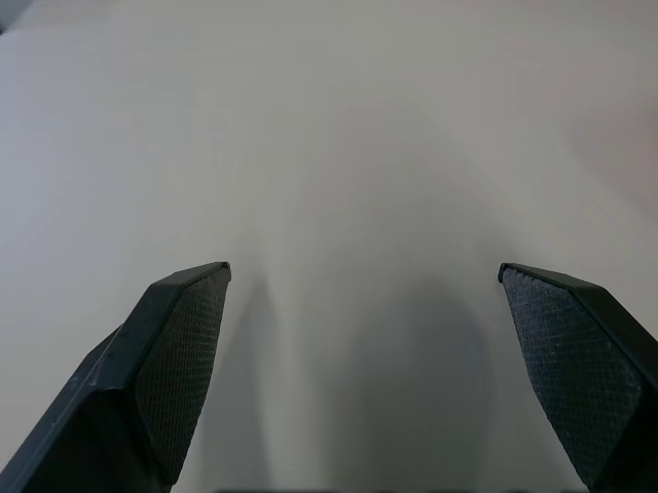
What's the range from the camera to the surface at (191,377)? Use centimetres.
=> About 7.4 centimetres from the camera.
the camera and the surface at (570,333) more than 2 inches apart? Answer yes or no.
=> Yes
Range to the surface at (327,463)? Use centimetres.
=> It's roughly 9.2 centimetres from the lens.
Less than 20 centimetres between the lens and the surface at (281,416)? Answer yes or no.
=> Yes
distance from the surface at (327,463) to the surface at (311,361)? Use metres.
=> About 0.025 metres.
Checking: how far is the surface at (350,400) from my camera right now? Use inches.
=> Somewhere near 3.9 inches.
